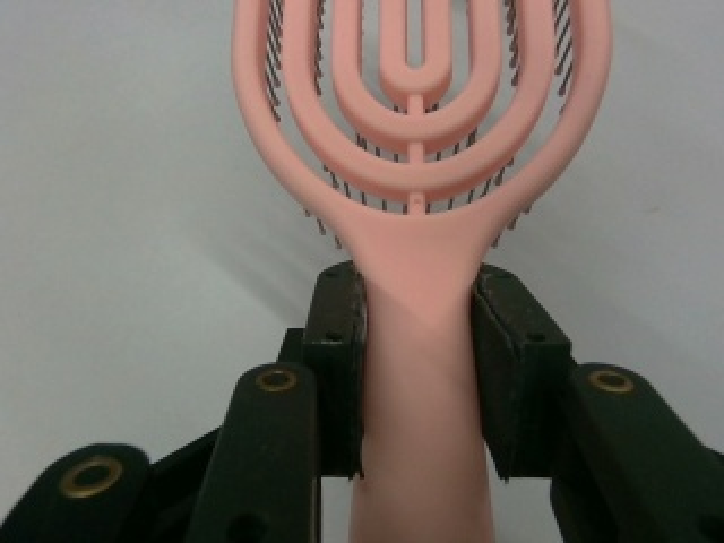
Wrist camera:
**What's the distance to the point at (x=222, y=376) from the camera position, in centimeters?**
About 14.8 cm

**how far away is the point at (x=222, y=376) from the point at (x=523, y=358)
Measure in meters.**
About 0.103 m

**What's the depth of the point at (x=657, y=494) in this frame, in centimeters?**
About 4.9 cm

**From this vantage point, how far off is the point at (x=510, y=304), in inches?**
About 3.2 in

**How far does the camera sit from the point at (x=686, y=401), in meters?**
About 0.141 m

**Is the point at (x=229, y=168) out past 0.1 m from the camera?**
Yes

